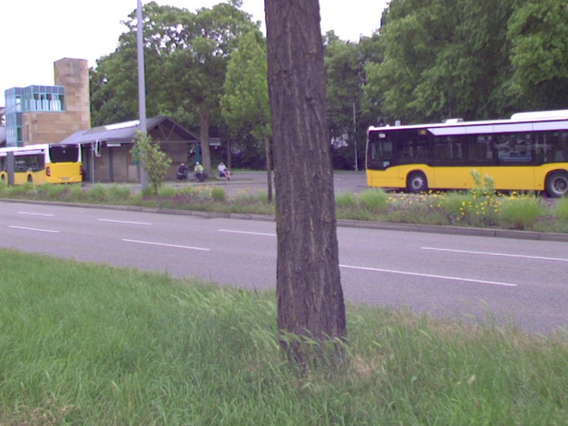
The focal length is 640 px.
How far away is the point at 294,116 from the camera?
3959 mm

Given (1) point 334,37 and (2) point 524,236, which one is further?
(1) point 334,37

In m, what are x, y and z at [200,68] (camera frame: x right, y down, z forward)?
(-5.82, -9.85, 44.35)

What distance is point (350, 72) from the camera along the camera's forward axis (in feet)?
193

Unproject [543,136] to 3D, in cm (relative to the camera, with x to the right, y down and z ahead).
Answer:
(961, -276, 2378)

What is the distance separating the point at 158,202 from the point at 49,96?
42125mm

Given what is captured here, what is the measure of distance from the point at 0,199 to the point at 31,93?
2898 cm

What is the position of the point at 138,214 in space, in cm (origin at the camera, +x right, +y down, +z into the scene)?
(-542, 4, 2407)

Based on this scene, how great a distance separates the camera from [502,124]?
939 inches

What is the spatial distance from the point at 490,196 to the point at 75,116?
53.6 meters

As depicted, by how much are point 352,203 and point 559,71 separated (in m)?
11.4

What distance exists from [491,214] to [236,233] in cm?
617

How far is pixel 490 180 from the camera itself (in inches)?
640

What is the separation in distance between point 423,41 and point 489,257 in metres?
21.7

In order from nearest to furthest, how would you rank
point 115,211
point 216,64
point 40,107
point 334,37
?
1. point 115,211
2. point 216,64
3. point 40,107
4. point 334,37

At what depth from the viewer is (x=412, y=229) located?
16.2 meters

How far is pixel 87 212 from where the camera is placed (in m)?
25.7

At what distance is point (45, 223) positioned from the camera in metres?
20.4

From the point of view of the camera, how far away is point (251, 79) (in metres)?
20.8

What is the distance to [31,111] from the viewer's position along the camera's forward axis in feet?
196

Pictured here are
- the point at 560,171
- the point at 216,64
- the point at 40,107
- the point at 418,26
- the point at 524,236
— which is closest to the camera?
the point at 524,236

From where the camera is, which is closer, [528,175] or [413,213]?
[413,213]

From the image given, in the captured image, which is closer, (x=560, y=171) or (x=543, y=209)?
(x=543, y=209)
